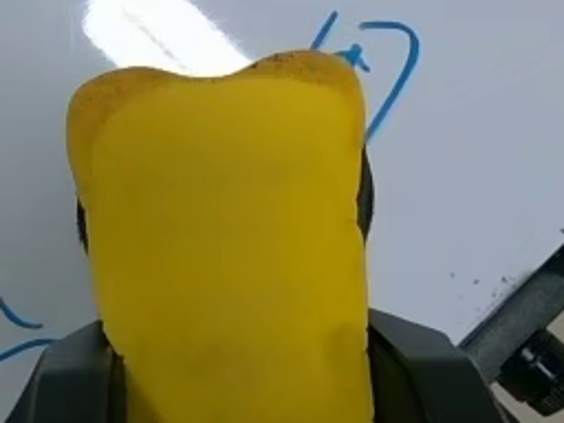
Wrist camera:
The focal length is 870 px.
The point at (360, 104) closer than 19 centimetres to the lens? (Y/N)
Y

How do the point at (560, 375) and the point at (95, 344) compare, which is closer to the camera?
Looking at the point at (560, 375) and the point at (95, 344), the camera sits closer to the point at (95, 344).

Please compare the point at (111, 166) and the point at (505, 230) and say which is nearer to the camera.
When the point at (111, 166) and the point at (505, 230) are compared by distance to the camera, the closer is the point at (111, 166).

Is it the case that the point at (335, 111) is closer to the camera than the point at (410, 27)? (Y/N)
Y

